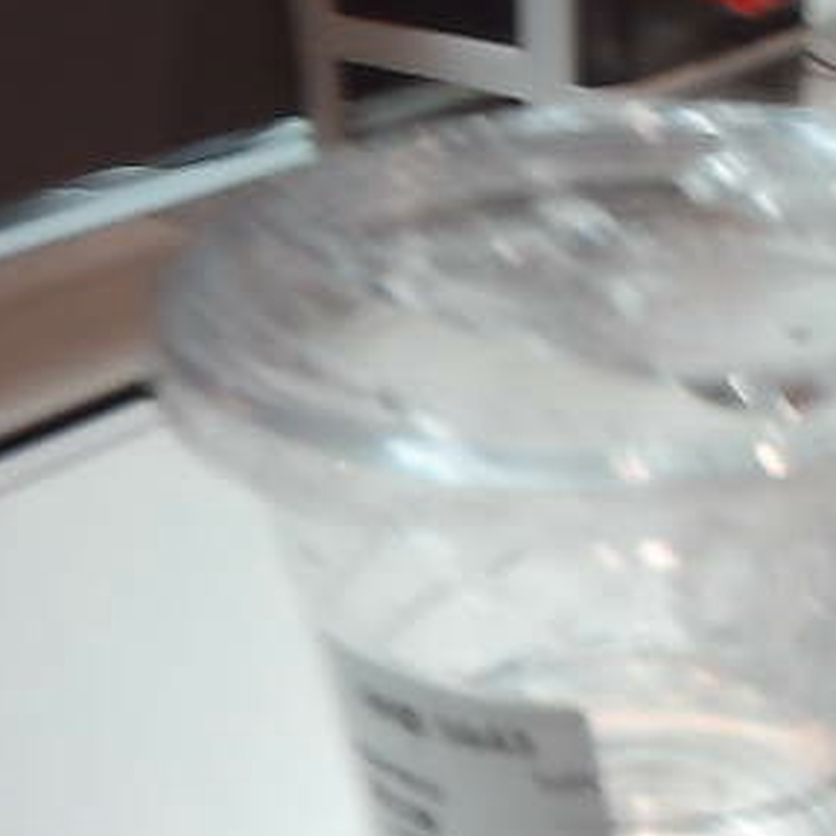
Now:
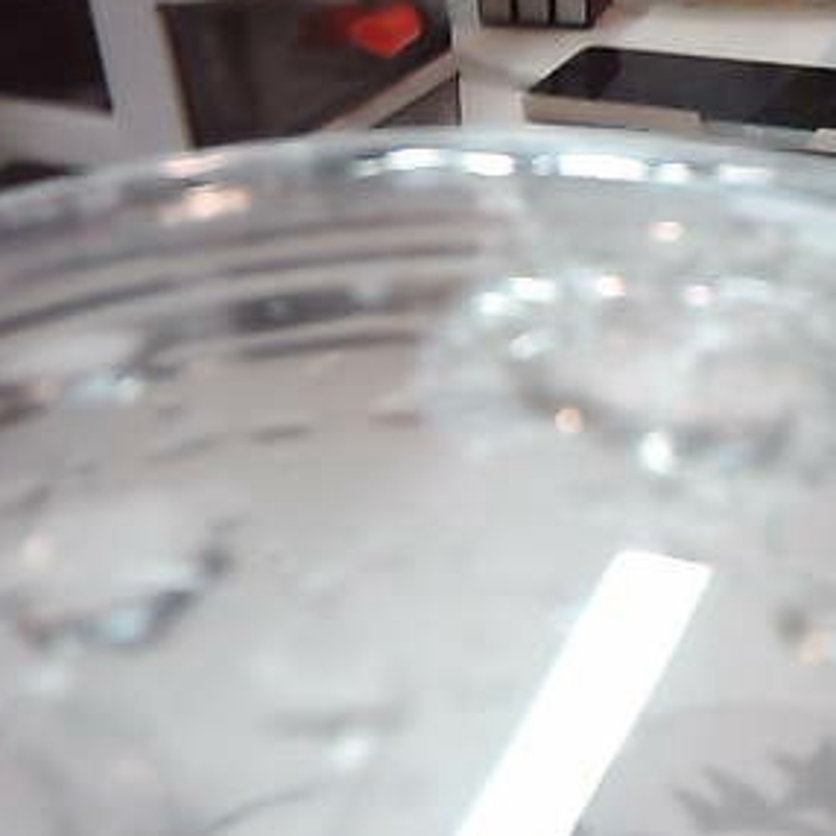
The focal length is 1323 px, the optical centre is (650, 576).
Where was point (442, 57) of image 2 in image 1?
[794, 31]
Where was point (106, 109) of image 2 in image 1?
[515, 40]
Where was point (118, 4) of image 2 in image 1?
out of view
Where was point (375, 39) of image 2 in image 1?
out of view
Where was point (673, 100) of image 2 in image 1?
out of view
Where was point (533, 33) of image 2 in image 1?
out of view
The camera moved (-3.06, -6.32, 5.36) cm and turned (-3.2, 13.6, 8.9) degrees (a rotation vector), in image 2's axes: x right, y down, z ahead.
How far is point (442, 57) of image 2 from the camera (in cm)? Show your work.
Same point in image 1: (794, 31)
Lens distortion: small
With the camera's turn undone = (794, 31) rotated by (3.2, -13.6, -8.9) degrees = (384, -55)
Parallax in y = -55 - 57 = -112 px
Pixels from centre = -55 - 576 = -631 px
Depth = (focal length · move down - pixels from centre · move ahead) / parallax = (1323 · (-6.32) - (-631) · 5.36) / (-112) = (-8361.36 - (-3382.16)) / (-112) = -4979.2 / (-112) = 44.5 cm
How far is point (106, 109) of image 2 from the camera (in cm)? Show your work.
Same point in image 1: (515, 40)
Lens distortion: small
With the camera's turn undone = (515, 40) rotated by (3.2, -13.6, -8.9) degrees = (79, -30)
Parallax in y = -30 - 109 = -139 px
Pixels from centre = -30 - 576 = -606 px
Depth = (focal length · move down - pixels from centre · move ahead) / parallax = (1323 · (-6.32) - (-606) · 5.36) / (-139) = (-8361.36 - (-3248.16)) / (-139) = -5113.2 / (-139) = 36.8 cm
